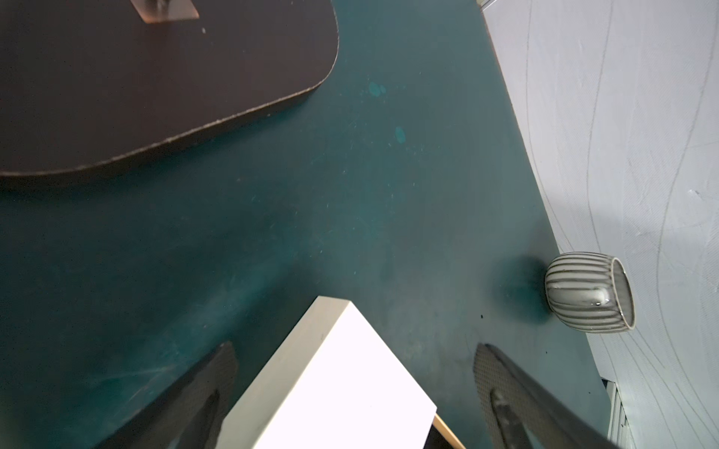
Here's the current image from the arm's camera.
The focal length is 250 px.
<question>Is the ribbed cup more than 0.2 meters in width? True or false?</question>
<answer>False.</answer>
